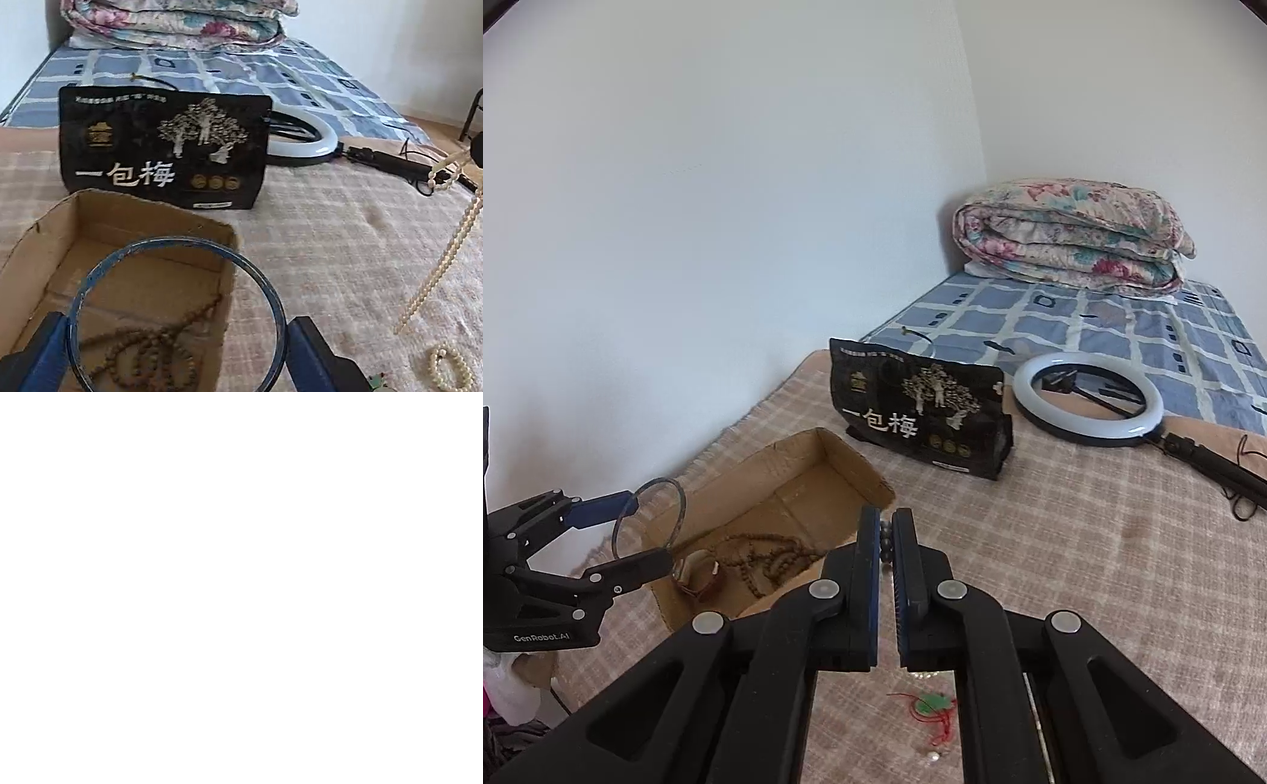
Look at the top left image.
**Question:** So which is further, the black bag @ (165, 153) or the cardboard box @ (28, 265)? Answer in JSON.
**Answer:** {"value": "black bag"}

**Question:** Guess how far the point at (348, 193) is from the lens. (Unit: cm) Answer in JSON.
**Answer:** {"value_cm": 55.8}

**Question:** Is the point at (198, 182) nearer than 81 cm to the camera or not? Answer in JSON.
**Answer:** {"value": true}

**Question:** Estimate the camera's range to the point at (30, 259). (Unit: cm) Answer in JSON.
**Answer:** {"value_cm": 28.0}

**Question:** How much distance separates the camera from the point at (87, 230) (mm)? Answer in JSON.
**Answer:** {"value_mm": 360}

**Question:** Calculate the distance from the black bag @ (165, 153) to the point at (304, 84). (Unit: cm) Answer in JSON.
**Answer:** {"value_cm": 71.9}

